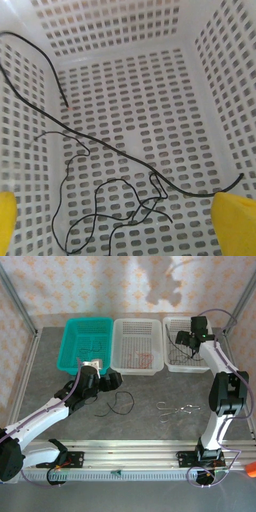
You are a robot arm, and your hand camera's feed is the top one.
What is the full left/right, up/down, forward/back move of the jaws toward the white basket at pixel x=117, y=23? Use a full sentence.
Relative to the jaws and in their own frame, the white basket at pixel x=117, y=23 is 0.4cm right, 6.4cm up and 21.9cm forward.
